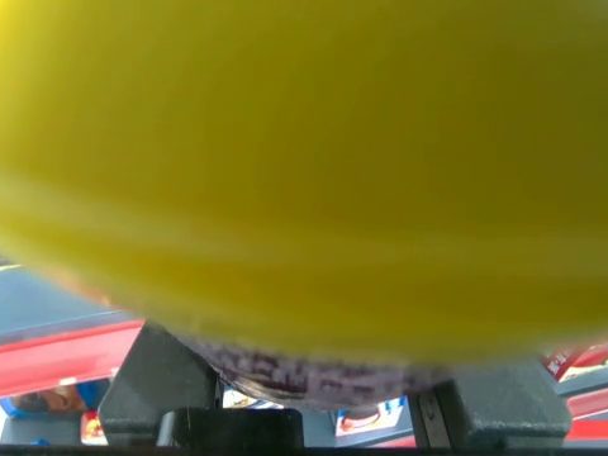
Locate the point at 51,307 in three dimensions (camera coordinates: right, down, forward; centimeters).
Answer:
(-18.6, 5.8, 29.0)

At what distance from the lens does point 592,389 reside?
73.4 centimetres

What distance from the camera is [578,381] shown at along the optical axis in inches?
28.88

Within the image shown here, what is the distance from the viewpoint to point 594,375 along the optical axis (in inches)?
29.24

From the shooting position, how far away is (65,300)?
0.294 meters

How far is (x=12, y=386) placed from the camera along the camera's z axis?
0.279 metres

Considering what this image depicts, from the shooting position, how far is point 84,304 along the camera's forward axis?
29.3 centimetres

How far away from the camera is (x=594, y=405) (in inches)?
28.20

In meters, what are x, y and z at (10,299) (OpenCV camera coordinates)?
(-0.221, 0.054, 0.294)

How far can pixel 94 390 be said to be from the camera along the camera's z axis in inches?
23.08

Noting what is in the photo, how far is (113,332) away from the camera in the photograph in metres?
0.285

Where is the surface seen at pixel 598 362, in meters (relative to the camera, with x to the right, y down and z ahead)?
(0.475, 0.219, 0.699)

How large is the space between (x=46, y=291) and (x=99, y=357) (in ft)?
0.218
